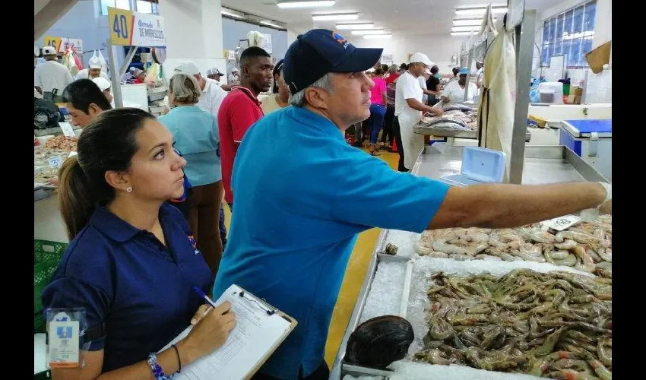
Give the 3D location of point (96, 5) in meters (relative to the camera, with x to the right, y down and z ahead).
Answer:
(-8.22, -6.68, 16.58)

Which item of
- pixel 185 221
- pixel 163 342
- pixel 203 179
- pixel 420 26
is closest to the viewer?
pixel 163 342

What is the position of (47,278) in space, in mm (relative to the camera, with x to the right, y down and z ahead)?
(-1420, 456, 2357)

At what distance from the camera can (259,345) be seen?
4.02 ft

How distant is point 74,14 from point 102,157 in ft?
70.0

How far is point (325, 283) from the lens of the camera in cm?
154

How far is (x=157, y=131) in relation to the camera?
1.44 m

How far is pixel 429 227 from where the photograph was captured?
1.28 metres

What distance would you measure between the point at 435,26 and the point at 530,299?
2415cm

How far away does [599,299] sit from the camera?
1958 mm

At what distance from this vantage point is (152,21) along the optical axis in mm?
5125

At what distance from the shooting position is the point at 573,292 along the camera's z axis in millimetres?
2025

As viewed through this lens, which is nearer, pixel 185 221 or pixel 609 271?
pixel 185 221

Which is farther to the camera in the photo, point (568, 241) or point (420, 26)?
point (420, 26)

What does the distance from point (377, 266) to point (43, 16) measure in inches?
78.4

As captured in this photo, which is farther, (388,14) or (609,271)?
(388,14)

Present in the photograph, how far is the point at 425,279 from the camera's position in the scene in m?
2.31

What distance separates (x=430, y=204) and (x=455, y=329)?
2.86 ft

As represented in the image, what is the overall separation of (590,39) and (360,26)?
12385 mm

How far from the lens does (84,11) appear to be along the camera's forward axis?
19.3m

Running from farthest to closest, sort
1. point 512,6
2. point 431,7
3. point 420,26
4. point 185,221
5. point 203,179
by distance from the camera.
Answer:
point 420,26
point 431,7
point 203,179
point 512,6
point 185,221

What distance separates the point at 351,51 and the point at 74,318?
3.60 feet

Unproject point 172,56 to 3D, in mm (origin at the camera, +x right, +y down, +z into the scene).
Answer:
(-3952, -3494, 11984)
